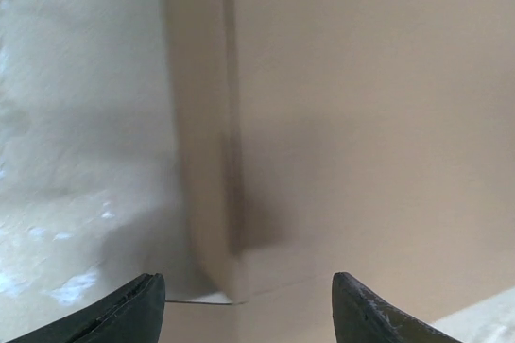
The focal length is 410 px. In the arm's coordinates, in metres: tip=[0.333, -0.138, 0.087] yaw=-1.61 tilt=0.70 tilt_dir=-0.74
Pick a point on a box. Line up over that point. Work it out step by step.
Box: at (390, 106)
Going straight down, the gripper lands at: (221, 258)
Offset right in the picture: about 0.081 m
Offset up in the picture: about 0.059 m
Picture right, in the arm's axes = (cos(yaw), sin(yaw)) = (cos(-1.61), sin(-1.61)) = (-0.039, -0.999)
Picture up, in the arm's axes = (-sin(yaw), cos(yaw)) = (0.999, -0.039)
Move = offset right * picture right + offset up * picture up = 0.081 * (-0.039, -0.999) + 0.059 * (0.999, -0.039) = (0.056, -0.083) m
Goal = tip + move = (0.333, -0.138) + (0.056, -0.083) = (0.389, -0.221) m
Length of the move = sqrt(0.056^2 + (-0.083)^2) = 0.100 m
Lined up to begin with (within 0.02 m)? 0.100 >= 0.02, so no
